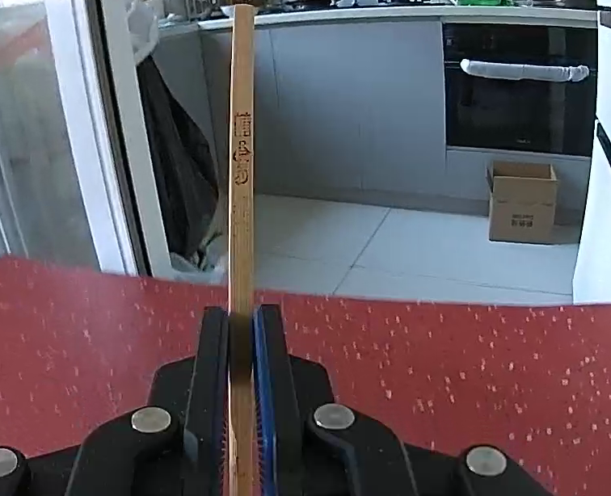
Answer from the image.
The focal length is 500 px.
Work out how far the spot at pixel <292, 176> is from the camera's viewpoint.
2.12 metres
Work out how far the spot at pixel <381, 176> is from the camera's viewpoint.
1.95 metres
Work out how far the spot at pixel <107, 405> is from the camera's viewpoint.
0.35 metres
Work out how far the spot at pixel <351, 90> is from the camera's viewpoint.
1.83 metres
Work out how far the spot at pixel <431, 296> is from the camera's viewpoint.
1.44 metres
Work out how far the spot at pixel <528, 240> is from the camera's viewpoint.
1.63 metres
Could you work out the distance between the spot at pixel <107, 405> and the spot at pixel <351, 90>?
1.67 metres
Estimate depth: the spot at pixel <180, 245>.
0.89 metres
